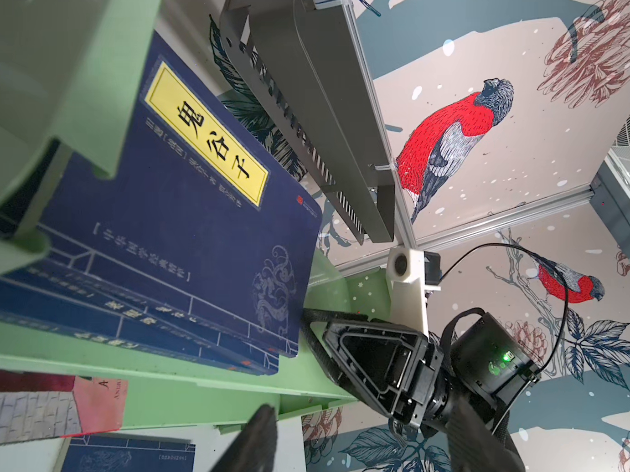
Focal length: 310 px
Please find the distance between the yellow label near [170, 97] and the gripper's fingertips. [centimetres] Something like 17.1 centimetres.
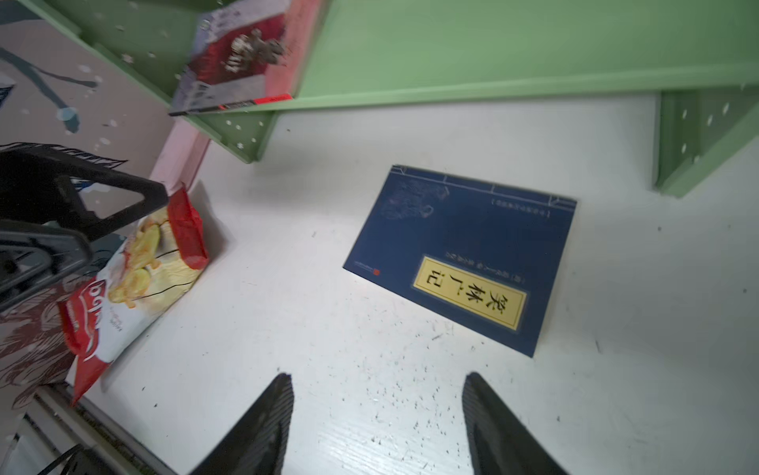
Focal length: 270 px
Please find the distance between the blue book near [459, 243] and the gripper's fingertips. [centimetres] Something like 18.6 centimetres.
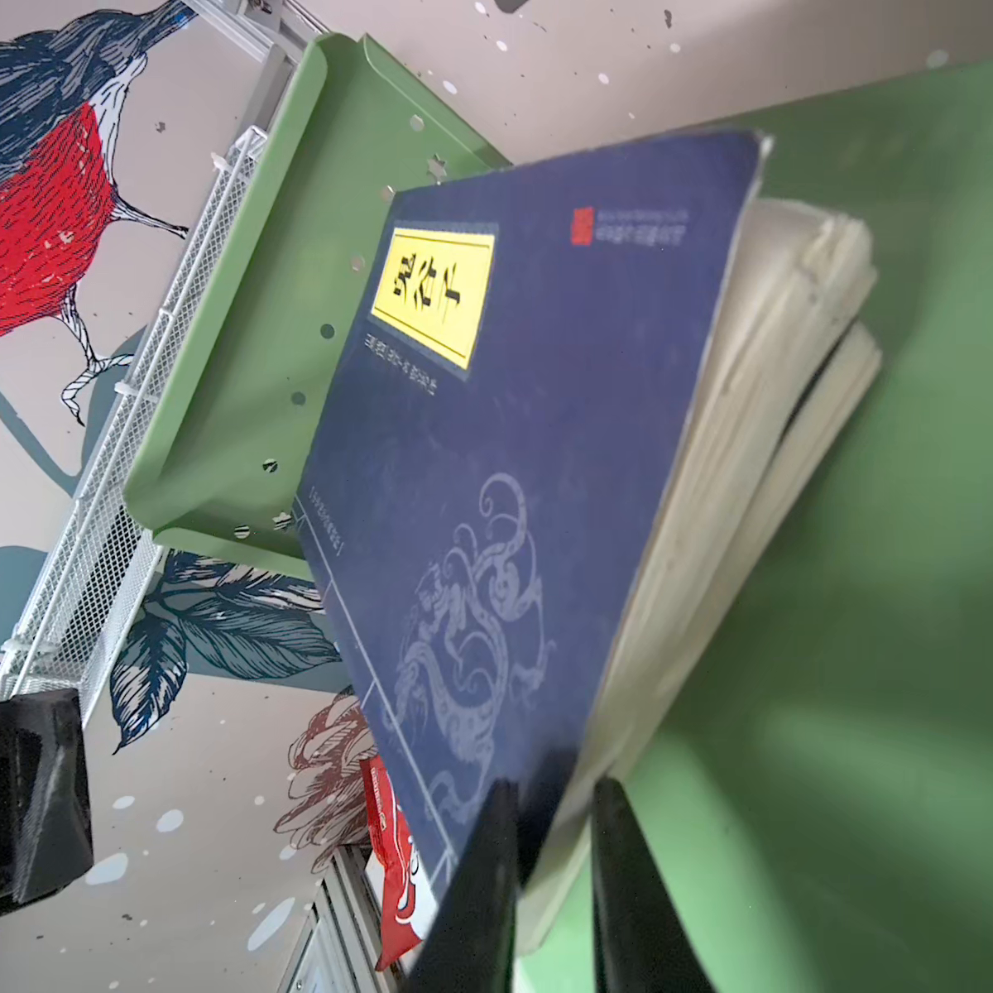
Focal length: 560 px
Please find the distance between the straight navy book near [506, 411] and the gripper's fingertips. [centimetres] Something like 7.2 centimetres.
